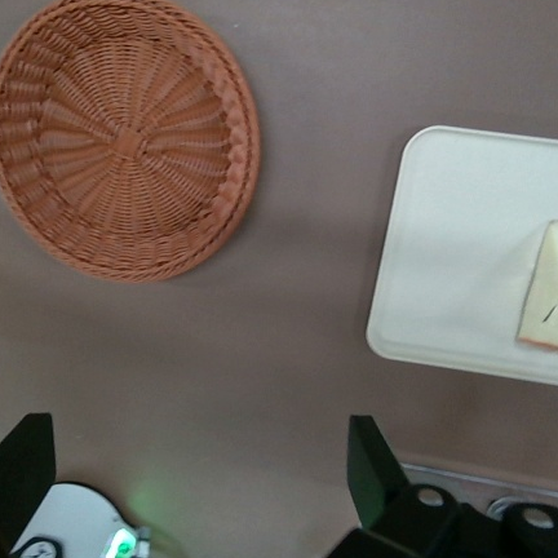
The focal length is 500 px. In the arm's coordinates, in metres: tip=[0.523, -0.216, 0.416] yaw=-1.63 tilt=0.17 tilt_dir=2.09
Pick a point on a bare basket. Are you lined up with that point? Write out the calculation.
Bare basket: pixel (123, 134)
Spot straight below the gripper: (282, 211)
Gap right in the picture ≈ -0.172 m
Gap up in the picture ≈ 0.086 m
Picture right, in the arm's axes = (cos(yaw), sin(yaw)) = (cos(-1.63), sin(-1.63)) = (-0.059, -0.998)
Picture up, in the arm's axes = (-sin(yaw), cos(yaw)) = (0.998, -0.059)
Move = gap right × picture right + gap up × picture up = -0.172 × (-0.059, -0.998) + 0.086 × (0.998, -0.059) = (0.096, 0.167) m
Target = tip + move = (0.523, -0.216) + (0.096, 0.167) = (0.619, -0.049) m
Length of the move = √(0.096² + 0.167²) = 0.193 m
Lined up (within 0.02 m)? 0.193 ≥ 0.02, so no
